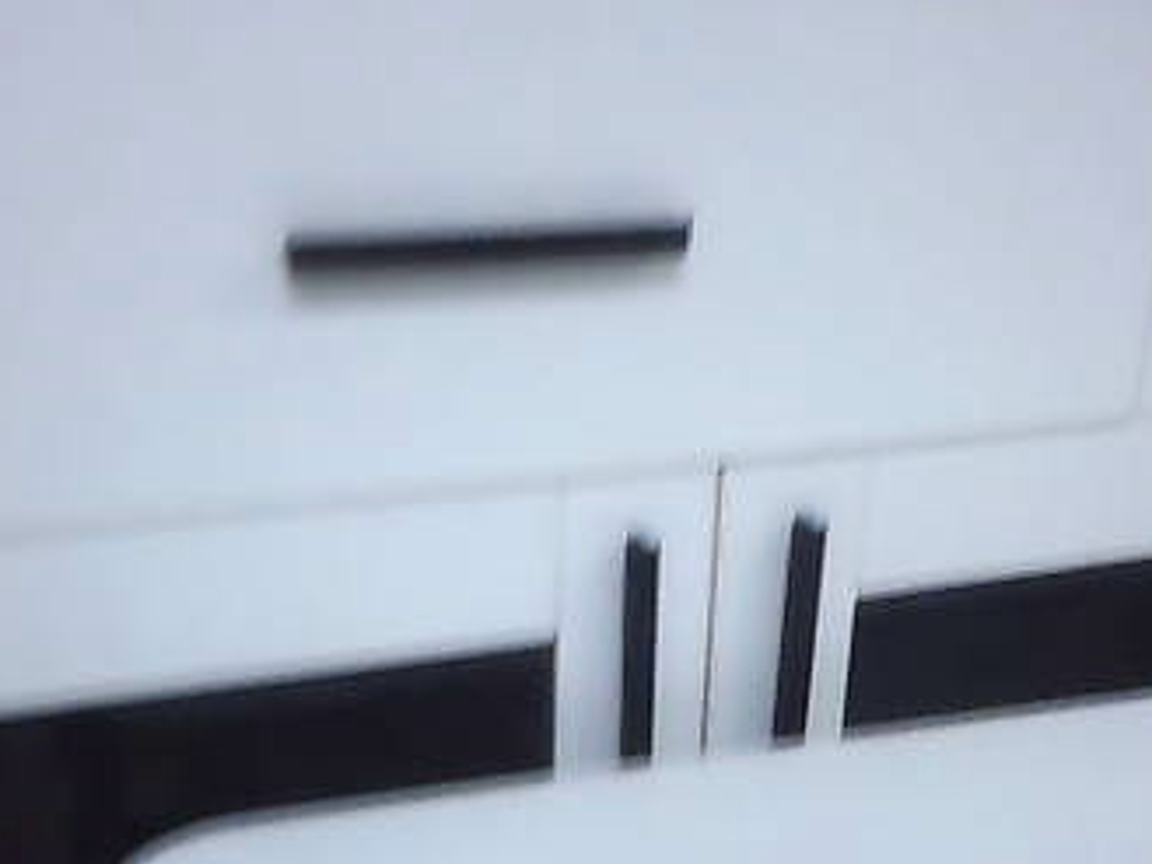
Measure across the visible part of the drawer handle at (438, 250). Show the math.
Physical size ≈ 14.6 cm
Edge pixels: (289, 257), (687, 241)
Size in the image = √((687 − 289)² + (257 − 241)²) = 398 px
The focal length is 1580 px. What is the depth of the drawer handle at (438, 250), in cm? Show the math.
Distance = focal length × physical size ÷ size in the image = 1580 × 14.6 ÷ 398 = 58.0 cm
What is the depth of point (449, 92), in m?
0.549
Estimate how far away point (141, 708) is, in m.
0.607
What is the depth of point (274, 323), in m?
0.560
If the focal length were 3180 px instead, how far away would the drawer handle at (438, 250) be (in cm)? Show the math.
Distance = focal length × physical size ÷ size in the image = 3180 × 14.6 ÷ 398 = 116.7 cm
